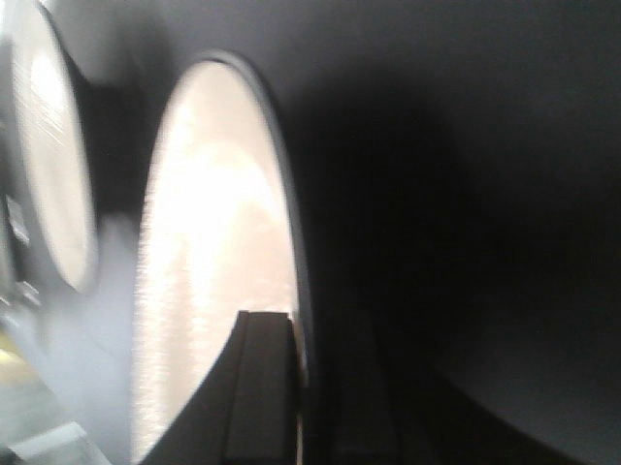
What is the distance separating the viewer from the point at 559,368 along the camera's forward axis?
0.404 ft

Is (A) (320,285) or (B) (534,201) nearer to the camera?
(B) (534,201)

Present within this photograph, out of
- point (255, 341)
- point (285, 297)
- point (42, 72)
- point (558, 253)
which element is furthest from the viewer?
point (42, 72)

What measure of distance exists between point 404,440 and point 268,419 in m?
0.019

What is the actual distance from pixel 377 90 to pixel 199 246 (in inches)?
4.27

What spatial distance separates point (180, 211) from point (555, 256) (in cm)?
15.5

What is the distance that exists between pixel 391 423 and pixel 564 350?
0.076 m

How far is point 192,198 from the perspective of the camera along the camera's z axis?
209mm

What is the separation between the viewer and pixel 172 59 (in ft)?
0.948

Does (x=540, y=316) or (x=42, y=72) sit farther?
(x=42, y=72)

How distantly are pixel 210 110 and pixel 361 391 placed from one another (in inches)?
4.84

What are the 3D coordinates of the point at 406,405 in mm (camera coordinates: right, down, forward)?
(14, 27, 70)

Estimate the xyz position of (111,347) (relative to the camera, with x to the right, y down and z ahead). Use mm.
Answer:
(-183, 120, 445)

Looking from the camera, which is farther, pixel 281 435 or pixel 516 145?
pixel 516 145

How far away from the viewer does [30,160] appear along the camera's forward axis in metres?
0.436

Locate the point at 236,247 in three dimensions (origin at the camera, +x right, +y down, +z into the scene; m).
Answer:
(-0.030, 0.012, 0.195)

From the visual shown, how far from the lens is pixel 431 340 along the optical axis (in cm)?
15.1

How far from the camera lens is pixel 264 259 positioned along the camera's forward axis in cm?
17.9

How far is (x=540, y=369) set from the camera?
12.7cm

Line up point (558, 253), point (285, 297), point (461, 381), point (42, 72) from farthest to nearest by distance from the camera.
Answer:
point (42, 72) → point (285, 297) → point (461, 381) → point (558, 253)

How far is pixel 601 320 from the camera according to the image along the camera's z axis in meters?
0.115

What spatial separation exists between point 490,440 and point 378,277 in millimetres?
101

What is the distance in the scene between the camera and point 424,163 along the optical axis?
14.5 cm
